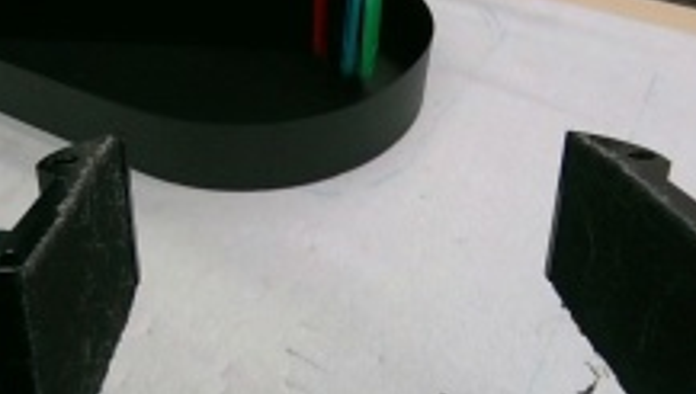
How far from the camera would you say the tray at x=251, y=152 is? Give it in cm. 24 centimetres
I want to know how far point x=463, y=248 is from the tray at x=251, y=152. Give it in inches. 3 inches
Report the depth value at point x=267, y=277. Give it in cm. 22 centimetres
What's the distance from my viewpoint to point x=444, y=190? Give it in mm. 261 millimetres
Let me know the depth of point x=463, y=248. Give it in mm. 238 millimetres
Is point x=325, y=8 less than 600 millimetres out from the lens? yes
